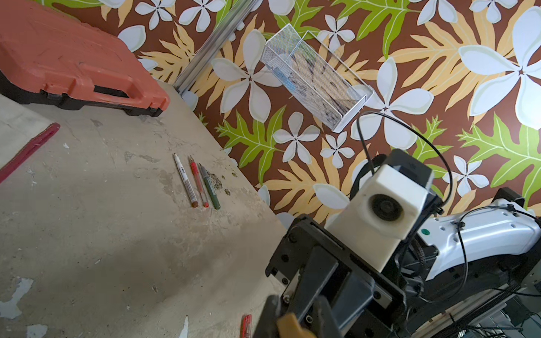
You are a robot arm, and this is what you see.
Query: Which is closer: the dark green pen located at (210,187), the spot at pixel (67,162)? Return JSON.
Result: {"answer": "spot at pixel (67,162)"}
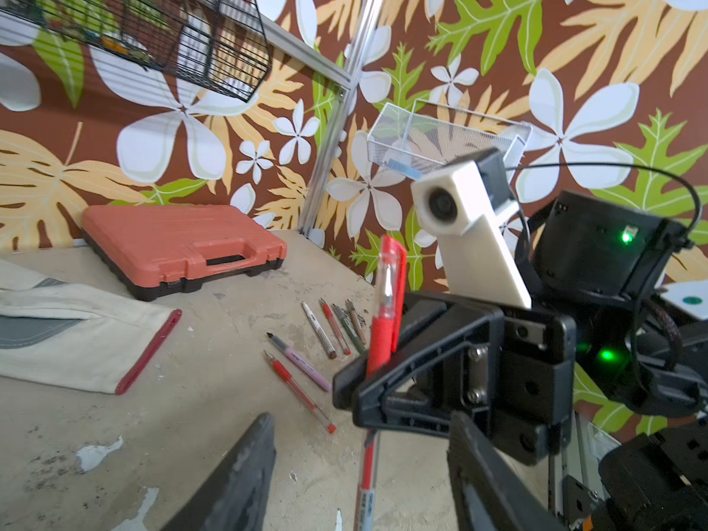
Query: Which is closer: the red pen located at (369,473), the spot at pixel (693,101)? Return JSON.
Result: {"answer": "red pen located at (369,473)"}
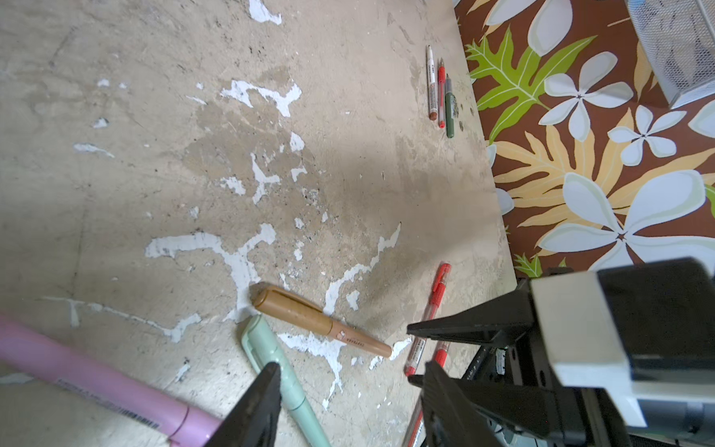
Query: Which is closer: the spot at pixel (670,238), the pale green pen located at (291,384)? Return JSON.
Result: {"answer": "pale green pen located at (291,384)"}
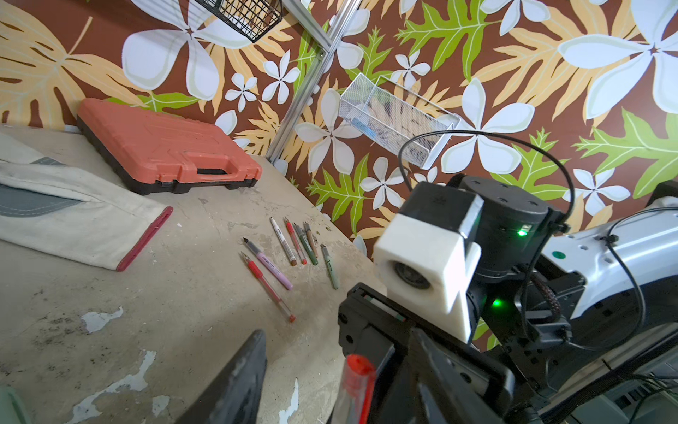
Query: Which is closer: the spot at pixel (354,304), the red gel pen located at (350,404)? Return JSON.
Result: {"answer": "red gel pen located at (350,404)"}
